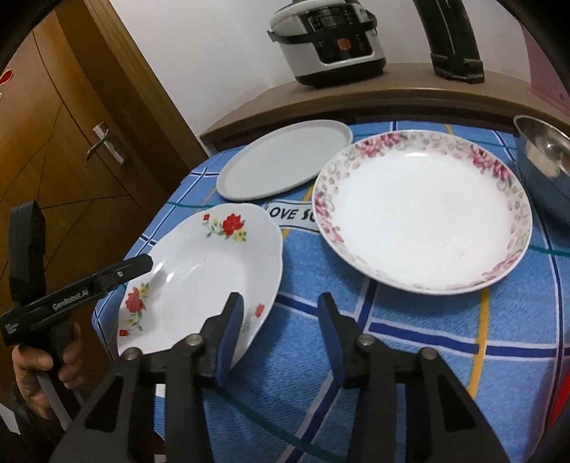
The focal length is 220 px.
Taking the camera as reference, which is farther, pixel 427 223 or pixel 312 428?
pixel 427 223

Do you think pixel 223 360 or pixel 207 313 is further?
pixel 207 313

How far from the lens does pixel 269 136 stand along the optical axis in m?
0.353

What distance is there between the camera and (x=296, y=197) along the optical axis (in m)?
0.214

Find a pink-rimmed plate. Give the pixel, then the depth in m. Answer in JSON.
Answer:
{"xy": [422, 213], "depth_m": 0.136}

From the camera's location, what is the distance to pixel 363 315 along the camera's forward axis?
11.6 centimetres

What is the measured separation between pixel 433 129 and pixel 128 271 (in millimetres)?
377

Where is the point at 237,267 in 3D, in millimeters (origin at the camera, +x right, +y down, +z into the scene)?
(-33, 19, 177)

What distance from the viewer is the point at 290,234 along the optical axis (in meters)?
0.183

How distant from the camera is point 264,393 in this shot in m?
0.105

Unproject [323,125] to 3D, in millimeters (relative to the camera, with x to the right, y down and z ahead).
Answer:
(71, -187, 305)

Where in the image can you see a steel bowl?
(545, 160)

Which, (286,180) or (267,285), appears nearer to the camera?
(267,285)

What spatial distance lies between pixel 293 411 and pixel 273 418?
1.3 cm

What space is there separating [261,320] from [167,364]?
2.16 inches

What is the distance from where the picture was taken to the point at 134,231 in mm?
563

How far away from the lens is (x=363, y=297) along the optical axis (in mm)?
124

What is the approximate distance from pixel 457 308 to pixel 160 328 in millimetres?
222

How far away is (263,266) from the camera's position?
147mm
